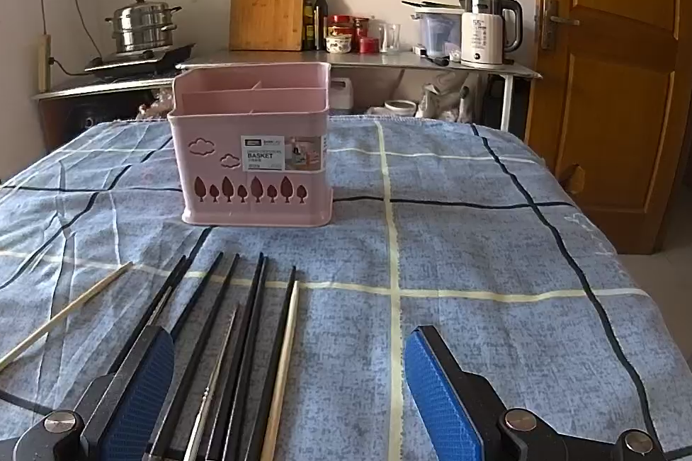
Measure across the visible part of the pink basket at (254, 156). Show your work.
True span ≈ 13.8 cm
Edge pixels: (175, 147), (325, 144)
Span in pixels = sqrt((325 - 175)^2 + (147 - 144)^2) = 150 px
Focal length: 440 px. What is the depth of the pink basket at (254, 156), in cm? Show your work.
Depth = focal length * true span / span in pixels = 440 * 13.8 / 150 = 40.5 cm
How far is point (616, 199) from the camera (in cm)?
139.3
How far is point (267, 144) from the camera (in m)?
0.380
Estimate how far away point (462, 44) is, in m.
1.251
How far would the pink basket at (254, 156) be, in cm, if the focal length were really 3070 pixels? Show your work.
Depth = focal length * true span / span in pixels = 3070 * 13.8 / 150 = 282.4 cm
